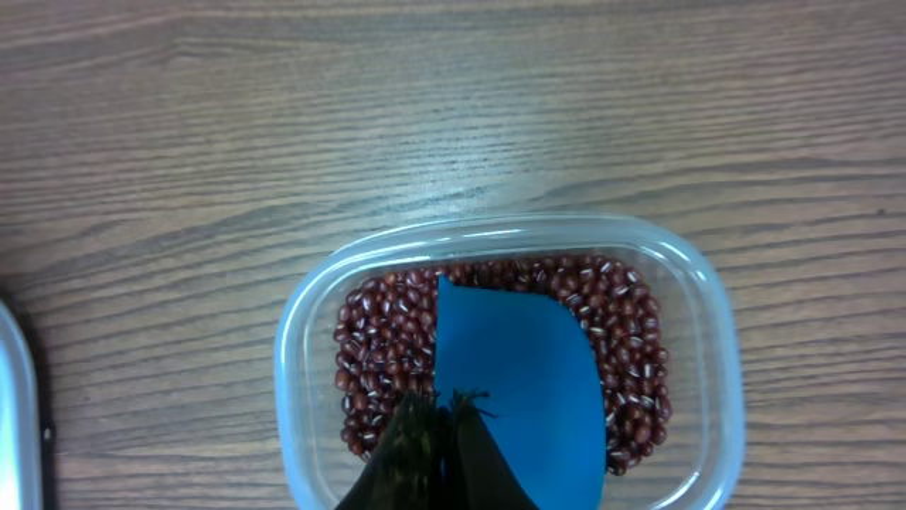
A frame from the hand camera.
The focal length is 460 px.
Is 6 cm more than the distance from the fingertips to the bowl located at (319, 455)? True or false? False.
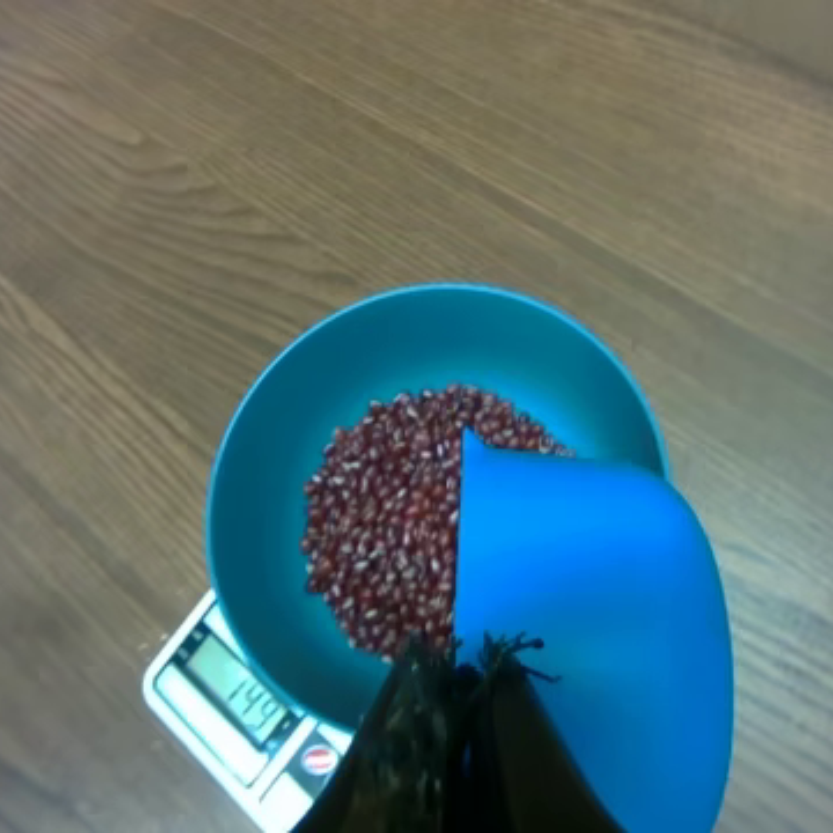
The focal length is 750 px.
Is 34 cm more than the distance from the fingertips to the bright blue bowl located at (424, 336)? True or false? True.
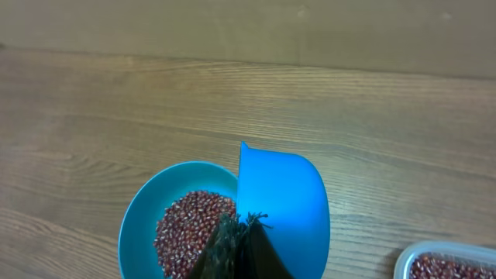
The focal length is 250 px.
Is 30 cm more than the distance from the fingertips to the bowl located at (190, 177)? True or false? True.
